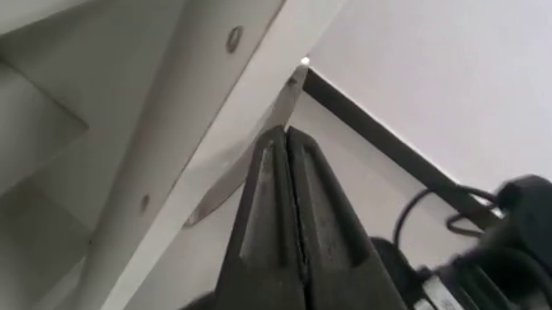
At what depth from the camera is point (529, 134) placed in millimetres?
1271

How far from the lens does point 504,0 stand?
1.14 meters

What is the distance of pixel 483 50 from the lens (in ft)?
3.98

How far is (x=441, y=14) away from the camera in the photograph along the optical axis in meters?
1.21

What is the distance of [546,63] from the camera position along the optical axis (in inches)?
45.88

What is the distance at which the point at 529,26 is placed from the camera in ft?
3.74

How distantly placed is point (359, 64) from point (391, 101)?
163mm

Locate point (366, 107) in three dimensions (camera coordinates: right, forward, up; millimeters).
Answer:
(305, 1448, 162)

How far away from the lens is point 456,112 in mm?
1329

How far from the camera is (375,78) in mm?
1386

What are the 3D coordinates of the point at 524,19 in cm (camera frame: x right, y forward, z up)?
(65.9, 113.7, 36.1)

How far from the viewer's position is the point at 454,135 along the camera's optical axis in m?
1.36

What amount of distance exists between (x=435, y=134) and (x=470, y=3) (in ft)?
1.36

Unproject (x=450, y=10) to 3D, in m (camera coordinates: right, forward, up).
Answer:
(0.490, 1.200, 0.408)

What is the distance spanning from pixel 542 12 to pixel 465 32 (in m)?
0.18
